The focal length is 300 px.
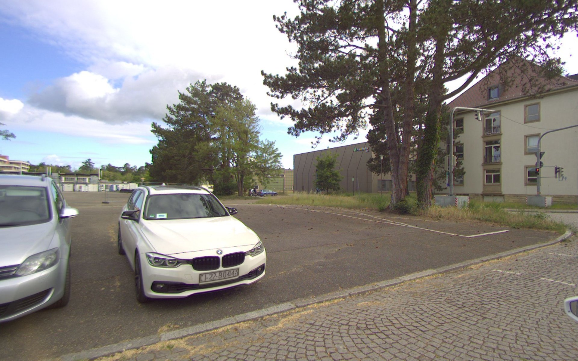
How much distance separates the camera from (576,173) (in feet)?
101

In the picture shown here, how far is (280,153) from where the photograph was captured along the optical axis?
143ft

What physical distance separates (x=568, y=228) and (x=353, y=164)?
47.6m

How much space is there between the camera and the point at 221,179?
152 feet

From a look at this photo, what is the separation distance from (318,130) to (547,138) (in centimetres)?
3367

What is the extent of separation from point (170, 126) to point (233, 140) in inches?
564

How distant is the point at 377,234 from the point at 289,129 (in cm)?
1049

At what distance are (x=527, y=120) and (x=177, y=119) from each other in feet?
156

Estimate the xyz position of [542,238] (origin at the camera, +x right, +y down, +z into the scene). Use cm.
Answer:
(763, 163, 902)

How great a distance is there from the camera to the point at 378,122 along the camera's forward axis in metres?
41.7

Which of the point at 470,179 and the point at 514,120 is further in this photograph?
the point at 470,179

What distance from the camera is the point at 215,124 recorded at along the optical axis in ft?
144

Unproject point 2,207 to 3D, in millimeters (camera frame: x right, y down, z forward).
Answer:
(-5183, 424, 5314)

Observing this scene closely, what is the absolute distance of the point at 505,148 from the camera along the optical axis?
36343 mm

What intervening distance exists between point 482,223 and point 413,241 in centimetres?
525

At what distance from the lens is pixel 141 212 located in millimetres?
4823

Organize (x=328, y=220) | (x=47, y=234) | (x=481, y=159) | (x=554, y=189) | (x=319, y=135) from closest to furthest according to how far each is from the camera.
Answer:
1. (x=47, y=234)
2. (x=328, y=220)
3. (x=319, y=135)
4. (x=554, y=189)
5. (x=481, y=159)

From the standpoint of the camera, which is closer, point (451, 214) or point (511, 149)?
point (451, 214)

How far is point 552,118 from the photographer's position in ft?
107

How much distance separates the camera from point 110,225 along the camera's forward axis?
9.58 meters

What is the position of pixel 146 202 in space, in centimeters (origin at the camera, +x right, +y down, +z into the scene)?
(-250, 32, 510)

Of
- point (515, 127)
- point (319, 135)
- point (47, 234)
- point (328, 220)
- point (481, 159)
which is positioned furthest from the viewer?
point (481, 159)
